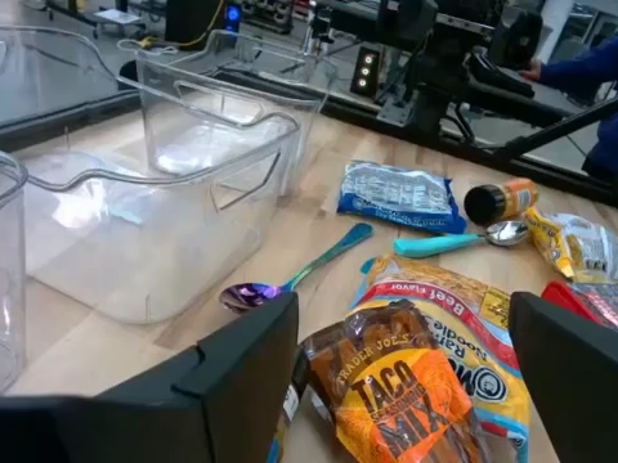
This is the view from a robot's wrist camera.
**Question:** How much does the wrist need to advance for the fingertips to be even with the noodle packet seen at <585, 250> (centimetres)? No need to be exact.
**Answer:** About 30 centimetres.

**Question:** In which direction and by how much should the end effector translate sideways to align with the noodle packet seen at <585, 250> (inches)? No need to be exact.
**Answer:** For the noodle packet seen at <585, 250>: 8 inches right.

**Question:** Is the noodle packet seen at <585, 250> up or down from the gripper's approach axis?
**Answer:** To aim directly at the noodle packet seen at <585, 250>, the end effector must shift, in its own frame, down.

